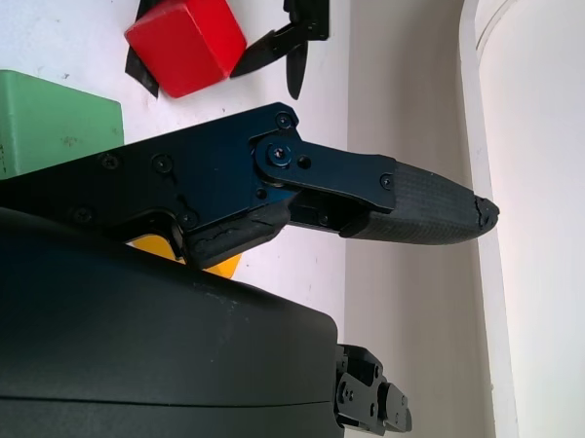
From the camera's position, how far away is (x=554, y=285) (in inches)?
33.74

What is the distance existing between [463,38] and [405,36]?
31.6 cm

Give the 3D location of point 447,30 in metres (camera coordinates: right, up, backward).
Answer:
(0.485, 0.592, -1.184)

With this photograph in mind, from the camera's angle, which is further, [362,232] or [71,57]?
[71,57]

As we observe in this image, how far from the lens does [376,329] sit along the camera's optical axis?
0.902m

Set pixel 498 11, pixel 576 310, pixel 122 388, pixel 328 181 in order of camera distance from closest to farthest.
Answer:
1. pixel 122 388
2. pixel 328 181
3. pixel 576 310
4. pixel 498 11

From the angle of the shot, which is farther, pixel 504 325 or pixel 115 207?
pixel 504 325

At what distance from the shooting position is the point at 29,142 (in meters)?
0.121

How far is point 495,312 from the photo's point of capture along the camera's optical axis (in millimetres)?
733

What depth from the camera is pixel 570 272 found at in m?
0.855

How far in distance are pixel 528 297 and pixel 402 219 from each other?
3.099ft

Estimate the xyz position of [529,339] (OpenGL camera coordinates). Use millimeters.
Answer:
(535, -272, -837)

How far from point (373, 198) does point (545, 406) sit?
0.961 metres

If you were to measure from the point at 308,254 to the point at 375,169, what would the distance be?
0.459 m

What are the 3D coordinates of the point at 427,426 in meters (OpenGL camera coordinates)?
(0.297, -0.458, -0.823)

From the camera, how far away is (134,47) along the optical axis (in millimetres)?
233

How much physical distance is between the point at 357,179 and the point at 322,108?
2.024 feet

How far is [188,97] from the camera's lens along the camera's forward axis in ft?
0.955

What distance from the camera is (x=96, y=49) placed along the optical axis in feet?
0.691

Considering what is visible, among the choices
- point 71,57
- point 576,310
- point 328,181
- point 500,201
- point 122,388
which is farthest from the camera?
point 500,201

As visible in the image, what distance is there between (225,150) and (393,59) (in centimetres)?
124.3

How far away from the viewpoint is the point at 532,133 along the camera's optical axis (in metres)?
0.982

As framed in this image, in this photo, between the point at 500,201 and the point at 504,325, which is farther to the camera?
the point at 500,201
